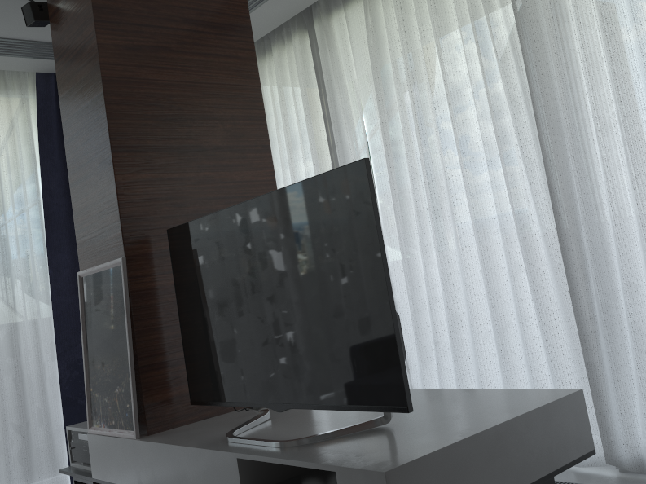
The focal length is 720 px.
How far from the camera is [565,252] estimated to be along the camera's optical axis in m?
3.02

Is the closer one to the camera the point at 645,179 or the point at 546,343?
the point at 645,179

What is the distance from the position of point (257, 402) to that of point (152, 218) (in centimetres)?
95

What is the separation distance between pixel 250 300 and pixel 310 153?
2.03m

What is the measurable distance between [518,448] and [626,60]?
5.22ft

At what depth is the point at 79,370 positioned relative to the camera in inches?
174

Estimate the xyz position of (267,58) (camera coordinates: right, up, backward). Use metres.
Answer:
(-0.36, 1.19, -4.61)

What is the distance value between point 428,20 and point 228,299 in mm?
1845

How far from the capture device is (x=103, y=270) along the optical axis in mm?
3086

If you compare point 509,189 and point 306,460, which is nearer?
point 306,460

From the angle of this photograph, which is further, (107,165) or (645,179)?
(107,165)

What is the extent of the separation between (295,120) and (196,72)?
4.23 ft

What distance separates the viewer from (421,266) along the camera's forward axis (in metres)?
3.77

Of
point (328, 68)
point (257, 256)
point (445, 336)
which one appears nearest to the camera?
point (257, 256)

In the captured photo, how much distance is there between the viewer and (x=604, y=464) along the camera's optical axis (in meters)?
3.03

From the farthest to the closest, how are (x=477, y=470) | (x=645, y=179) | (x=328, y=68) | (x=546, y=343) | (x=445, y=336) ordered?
(x=328, y=68), (x=445, y=336), (x=546, y=343), (x=645, y=179), (x=477, y=470)

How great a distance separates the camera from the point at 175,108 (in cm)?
316

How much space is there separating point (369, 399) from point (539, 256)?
1435mm

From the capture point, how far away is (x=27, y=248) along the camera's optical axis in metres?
4.34

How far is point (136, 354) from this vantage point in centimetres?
291

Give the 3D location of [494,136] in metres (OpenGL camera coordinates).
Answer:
(0.80, 0.49, -3.32)

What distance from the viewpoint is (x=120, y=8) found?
10.1ft

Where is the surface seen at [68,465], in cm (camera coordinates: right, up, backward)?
(-148, -130, -436)
